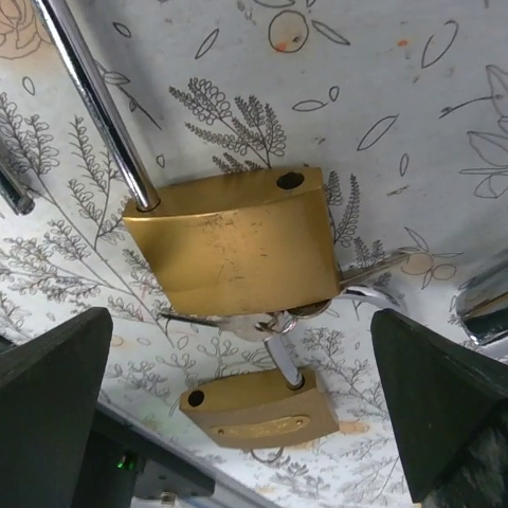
- TCP lateral offset to the smaller padlock at column 259, row 406: 0.8cm right
- depth at the smaller padlock at column 259, row 406: 20.8cm
- the larger brass padlock at column 235, row 238 from gripper fingertips: 3.2cm
